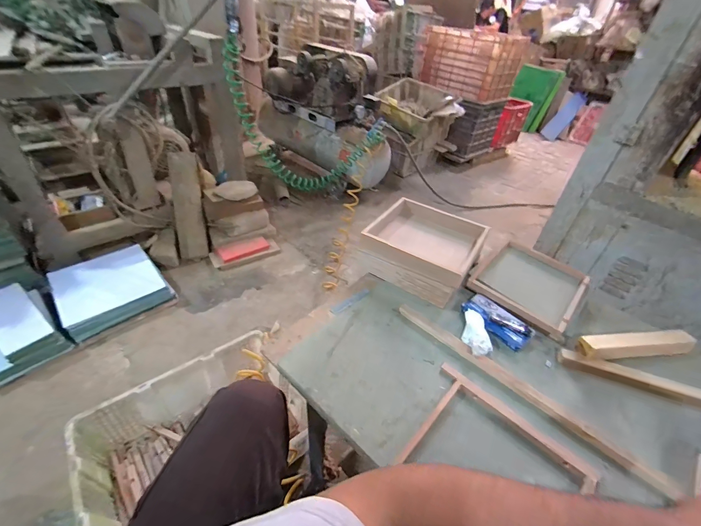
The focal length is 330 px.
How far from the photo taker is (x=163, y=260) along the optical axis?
1443 millimetres

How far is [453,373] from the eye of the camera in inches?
21.99

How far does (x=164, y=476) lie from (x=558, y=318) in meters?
0.689

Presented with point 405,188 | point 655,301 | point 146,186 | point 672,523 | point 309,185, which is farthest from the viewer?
point 405,188

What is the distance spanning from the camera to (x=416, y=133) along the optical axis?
2.207 m

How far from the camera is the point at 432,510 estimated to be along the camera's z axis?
247 millimetres

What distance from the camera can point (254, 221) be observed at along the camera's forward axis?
5.024 ft

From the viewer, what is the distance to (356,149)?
68.57 inches

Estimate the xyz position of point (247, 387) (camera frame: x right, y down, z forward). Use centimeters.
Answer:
(-16.3, 19.7, 52.0)

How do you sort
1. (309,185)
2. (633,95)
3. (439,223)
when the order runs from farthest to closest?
(309,185), (633,95), (439,223)

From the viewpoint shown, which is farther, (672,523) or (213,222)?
(213,222)

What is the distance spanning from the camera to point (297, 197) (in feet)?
6.477

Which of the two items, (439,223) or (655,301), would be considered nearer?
(439,223)

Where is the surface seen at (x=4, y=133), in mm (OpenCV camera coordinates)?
(-1106, -415, 1050)

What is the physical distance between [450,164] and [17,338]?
102.51 inches

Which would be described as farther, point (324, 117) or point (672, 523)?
point (324, 117)

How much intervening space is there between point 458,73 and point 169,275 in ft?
7.589

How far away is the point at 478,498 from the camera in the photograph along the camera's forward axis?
253mm

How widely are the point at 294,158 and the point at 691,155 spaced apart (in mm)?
2052

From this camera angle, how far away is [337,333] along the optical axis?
61.1cm

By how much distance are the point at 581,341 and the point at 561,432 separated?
0.577ft

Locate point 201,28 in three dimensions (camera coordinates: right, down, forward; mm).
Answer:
(-538, -849, 1188)

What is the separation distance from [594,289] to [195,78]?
1706mm
